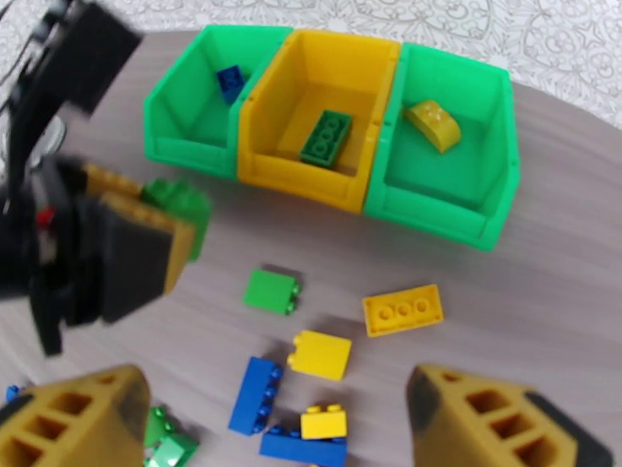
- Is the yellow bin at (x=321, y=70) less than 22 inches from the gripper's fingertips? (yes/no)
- yes
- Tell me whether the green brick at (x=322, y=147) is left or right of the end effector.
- right
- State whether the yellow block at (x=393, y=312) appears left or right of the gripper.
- right
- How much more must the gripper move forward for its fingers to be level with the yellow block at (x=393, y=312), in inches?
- 5.7 inches
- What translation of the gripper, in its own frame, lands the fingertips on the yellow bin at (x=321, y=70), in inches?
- 1.7 inches to the right / 2.1 inches up / 14.3 inches forward
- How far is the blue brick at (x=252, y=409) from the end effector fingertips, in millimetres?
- 176 millimetres
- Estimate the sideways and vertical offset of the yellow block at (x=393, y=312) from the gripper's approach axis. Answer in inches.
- 3.5 inches to the right / 4.4 inches down
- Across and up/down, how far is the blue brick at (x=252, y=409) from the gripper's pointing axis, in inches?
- 0.9 inches to the left / 6.0 inches down
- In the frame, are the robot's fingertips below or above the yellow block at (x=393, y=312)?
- below
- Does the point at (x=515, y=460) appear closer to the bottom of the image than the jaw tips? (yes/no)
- yes
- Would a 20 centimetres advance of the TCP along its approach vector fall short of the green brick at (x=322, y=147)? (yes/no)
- yes
